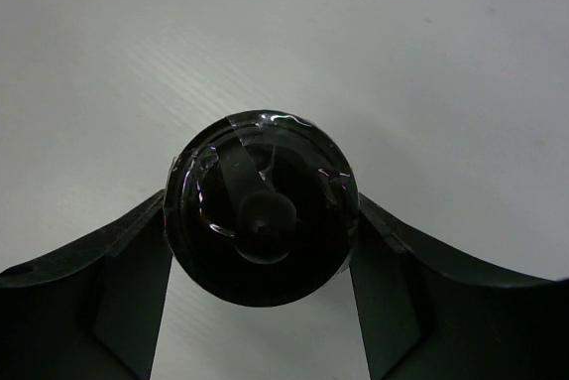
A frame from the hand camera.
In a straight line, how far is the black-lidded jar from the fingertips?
The black-lidded jar is 42 mm away.
